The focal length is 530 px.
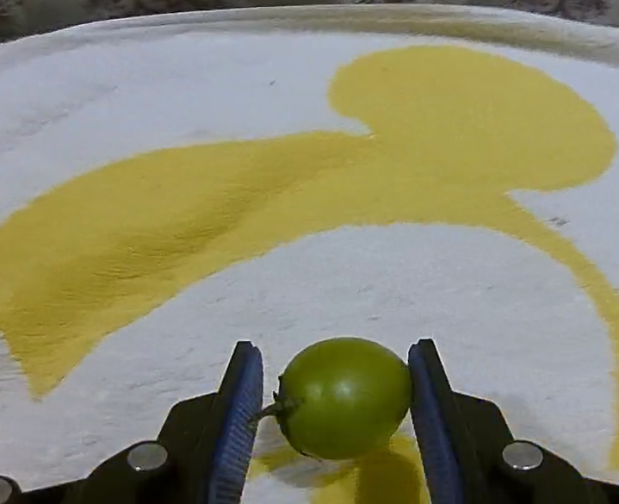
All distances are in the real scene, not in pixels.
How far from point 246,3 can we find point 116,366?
30.6 centimetres

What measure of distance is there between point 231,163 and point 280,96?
0.184ft

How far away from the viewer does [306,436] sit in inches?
4.55

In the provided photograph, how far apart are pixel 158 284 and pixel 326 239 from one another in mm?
63

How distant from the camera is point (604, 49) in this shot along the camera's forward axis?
291mm

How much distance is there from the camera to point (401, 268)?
0.189 meters

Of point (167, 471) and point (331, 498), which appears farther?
point (331, 498)

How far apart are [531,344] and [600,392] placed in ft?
0.099

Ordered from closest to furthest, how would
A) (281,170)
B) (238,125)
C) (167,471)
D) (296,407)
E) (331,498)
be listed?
(167,471), (296,407), (331,498), (281,170), (238,125)

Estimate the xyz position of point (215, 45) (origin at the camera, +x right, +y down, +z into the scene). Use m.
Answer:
(-0.056, -0.121, 0.294)

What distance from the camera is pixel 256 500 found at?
0.452ft

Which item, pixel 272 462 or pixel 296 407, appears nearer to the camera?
pixel 296 407

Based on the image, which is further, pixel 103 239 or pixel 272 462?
pixel 103 239

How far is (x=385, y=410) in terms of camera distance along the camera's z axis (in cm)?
11.3

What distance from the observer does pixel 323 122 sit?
24.1cm

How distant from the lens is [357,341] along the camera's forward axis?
4.78 inches

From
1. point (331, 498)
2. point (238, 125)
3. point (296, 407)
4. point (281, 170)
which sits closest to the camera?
point (296, 407)

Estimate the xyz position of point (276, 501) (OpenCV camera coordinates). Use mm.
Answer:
(-10, 70, 138)

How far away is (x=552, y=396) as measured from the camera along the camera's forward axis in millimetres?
156

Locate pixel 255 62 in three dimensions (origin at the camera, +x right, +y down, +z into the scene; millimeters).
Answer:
(-31, -105, 281)

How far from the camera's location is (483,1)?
0.370 metres

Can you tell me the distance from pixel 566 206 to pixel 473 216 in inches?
1.78

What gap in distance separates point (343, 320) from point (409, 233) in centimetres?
4.6
